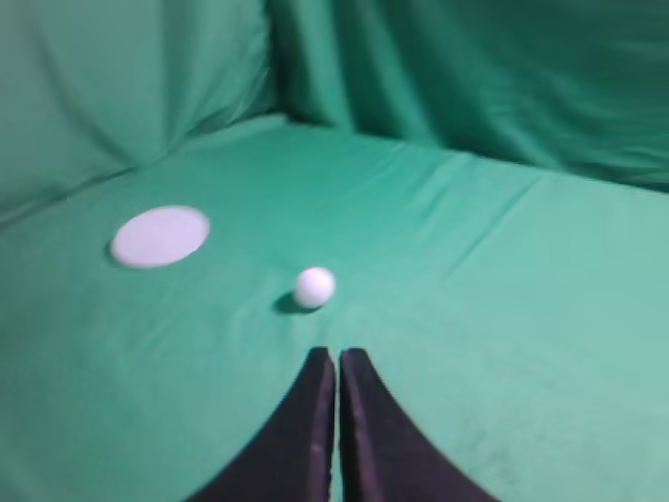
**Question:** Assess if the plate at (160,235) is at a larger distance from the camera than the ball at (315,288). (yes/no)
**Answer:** Yes

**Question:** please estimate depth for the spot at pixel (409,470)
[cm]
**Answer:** 7.0 centimeters

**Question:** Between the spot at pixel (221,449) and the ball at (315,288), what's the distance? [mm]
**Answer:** 173 millimeters

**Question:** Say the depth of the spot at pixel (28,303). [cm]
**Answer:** 61.8 centimeters

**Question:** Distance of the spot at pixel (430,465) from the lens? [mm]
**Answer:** 72 millimeters

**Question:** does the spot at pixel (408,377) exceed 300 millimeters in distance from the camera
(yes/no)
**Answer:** Yes

